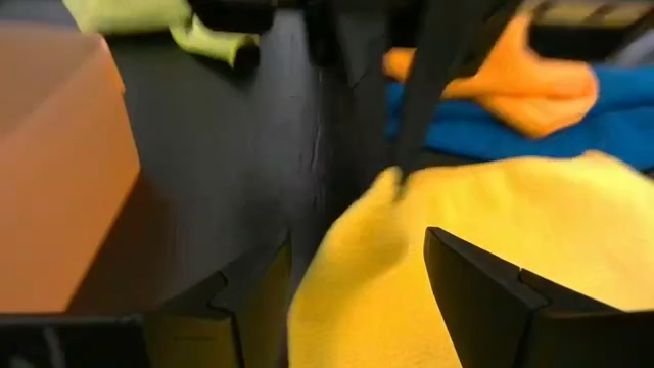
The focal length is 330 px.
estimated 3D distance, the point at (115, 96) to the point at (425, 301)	16.3 cm
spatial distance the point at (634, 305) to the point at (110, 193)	23.9 cm
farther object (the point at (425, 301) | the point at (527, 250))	The point at (527, 250)
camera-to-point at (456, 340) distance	8.6 cm
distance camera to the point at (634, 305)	14.1 cm
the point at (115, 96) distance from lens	14.9 cm
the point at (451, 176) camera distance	18.9 cm
